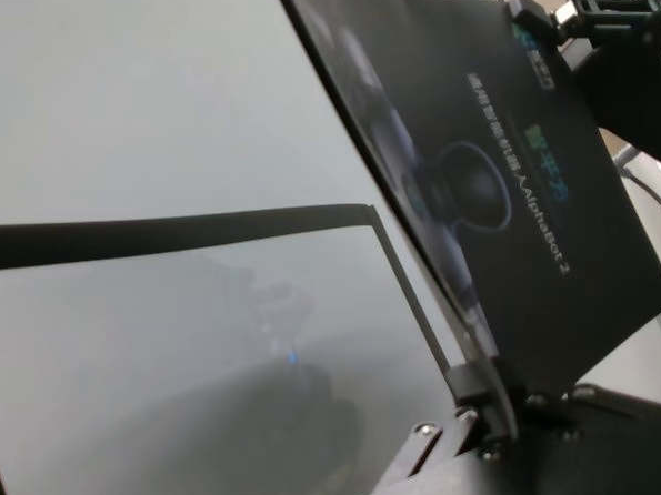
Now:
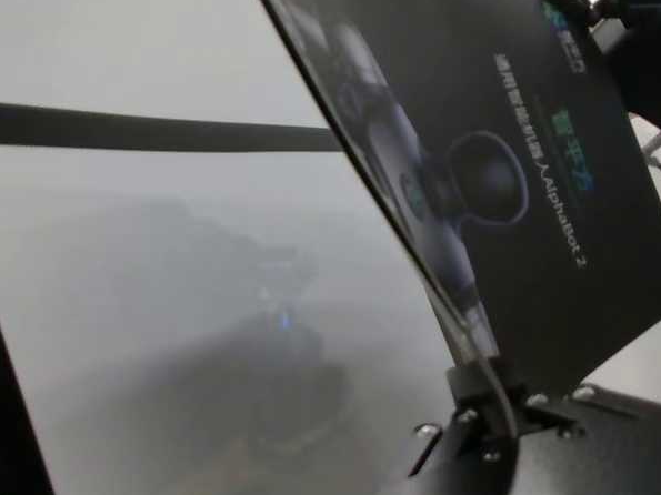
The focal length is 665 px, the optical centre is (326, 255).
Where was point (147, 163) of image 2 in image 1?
[145, 268]
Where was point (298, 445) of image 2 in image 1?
out of view
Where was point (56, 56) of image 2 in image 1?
[48, 168]
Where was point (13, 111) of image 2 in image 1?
[6, 232]
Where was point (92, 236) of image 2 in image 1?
[92, 355]
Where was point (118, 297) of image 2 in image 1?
[121, 418]
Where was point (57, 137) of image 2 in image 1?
[51, 253]
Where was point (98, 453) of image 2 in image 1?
out of view
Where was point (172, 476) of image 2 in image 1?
out of view
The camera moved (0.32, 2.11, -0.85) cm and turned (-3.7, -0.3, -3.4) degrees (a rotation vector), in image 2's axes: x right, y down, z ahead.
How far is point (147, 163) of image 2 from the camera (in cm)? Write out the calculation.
Same point in image 1: (145, 268)
Lens distortion: small
With the camera's turn undone = (145, 268) rotated by (3.7, 0.3, 3.4) degrees = (149, 214)
Disparity in y = 214 - 163 = 51 px
Pixels from centre = 214 - 255 = -41 px
Depth = (focal length * move down - pixels from centre * move ahead) / disparity = (665 * 2.11 - (-41) * (-0.85)) / 51 = (1403.15 - 34.85) / 51 = 1368.3 / 51 = 26.8 cm
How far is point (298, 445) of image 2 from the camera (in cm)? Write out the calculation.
Same point in image 1: out of view, so can't triangulate
Depth by eye ≈ 28.3 cm
